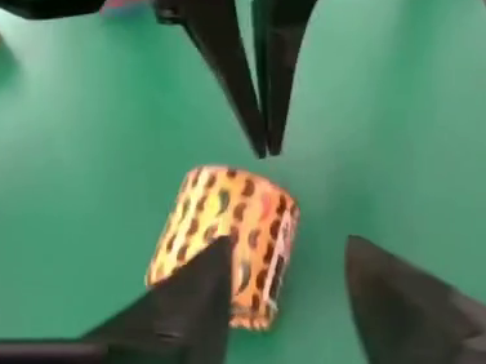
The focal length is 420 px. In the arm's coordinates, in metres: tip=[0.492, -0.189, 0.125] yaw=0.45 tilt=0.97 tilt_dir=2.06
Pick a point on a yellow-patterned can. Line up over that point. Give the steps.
Yellow-patterned can: pixel (232, 204)
Going straight down, the gripper lands at: (287, 357)
Error right in the picture ≈ -0.023 m
Error up in the picture ≈ 0.051 m
Picture right, in the arm's axes = (cos(yaw), sin(yaw)) = (cos(0.45), sin(0.45)) = (0.900, 0.435)
Picture up, in the arm's axes = (-sin(yaw), cos(yaw)) = (-0.435, 0.900)
Move = error right × picture right + error up × picture up = -0.023 × (0.900, 0.435) + 0.051 × (-0.435, 0.900) = (-0.043, 0.036) m
Goal = tip + move = (0.492, -0.189) + (-0.043, 0.036) = (0.449, -0.153) m
Length of the move = √((-0.043)² + 0.036²) = 0.056 m
Lined up before the move (within 0.02 m)? 0.056 ≥ 0.02, so no
